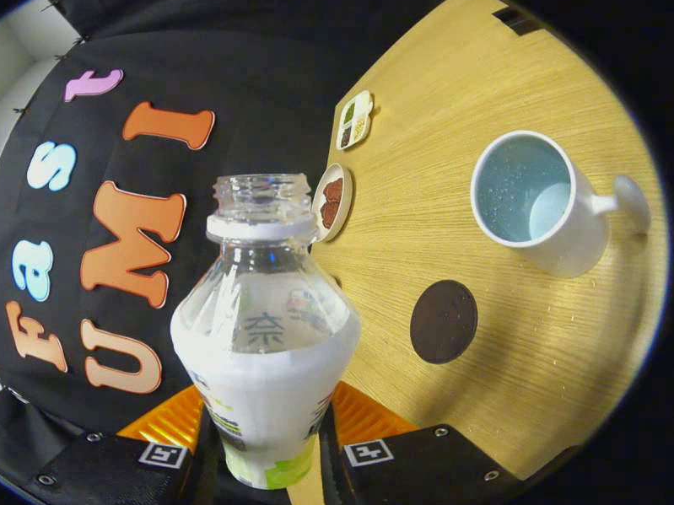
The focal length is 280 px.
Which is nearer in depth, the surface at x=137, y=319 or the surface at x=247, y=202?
surface at x=247, y=202
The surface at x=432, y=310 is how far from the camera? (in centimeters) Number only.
33.1
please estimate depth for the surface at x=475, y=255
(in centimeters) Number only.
29.1
